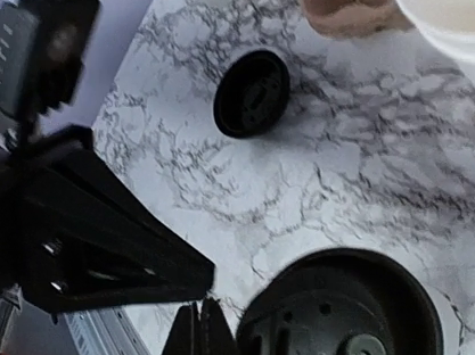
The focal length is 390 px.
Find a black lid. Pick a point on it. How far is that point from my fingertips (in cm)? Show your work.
Where the fingertips would meet: pixel (200, 319), depth ~ 9.4 cm
Black lid: pixel (252, 98), depth ~ 38.4 cm
Forward = object depth - fingertip depth = 38.4 - 9.4 = 29.0 cm
Right of the fingertips ~ 5.4 cm
Down from the fingertips ~ -7.4 cm
Distance = sqrt(forward**2 + right**2 + down**2) = sqrt(29.0**2 + 5.4**2 + (-7.4)**2) = 30.4 cm
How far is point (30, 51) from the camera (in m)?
0.12
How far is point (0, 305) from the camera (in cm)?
86.4
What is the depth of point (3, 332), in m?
0.78
